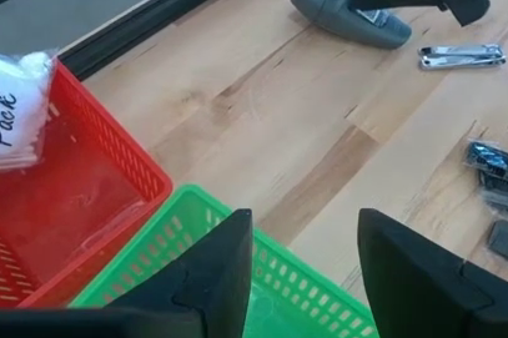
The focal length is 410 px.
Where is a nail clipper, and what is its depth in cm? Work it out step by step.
Pixel: (462, 54)
Endpoints: (418, 58), (503, 54)
Span in the image = √((503 − 418)² + (58 − 54)²) = 85 px
Real span ≈ 7.8 cm
Distance from the camera = focal length × real span ÷ span in the image = 410 × 7.8 ÷ 85 = 37.6 cm
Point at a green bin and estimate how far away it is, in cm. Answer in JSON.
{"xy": [285, 301], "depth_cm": 25.4}
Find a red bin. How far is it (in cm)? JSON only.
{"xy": [61, 212], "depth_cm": 28.6}
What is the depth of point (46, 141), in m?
0.311
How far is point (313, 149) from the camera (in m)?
0.324
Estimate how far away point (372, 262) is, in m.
0.093
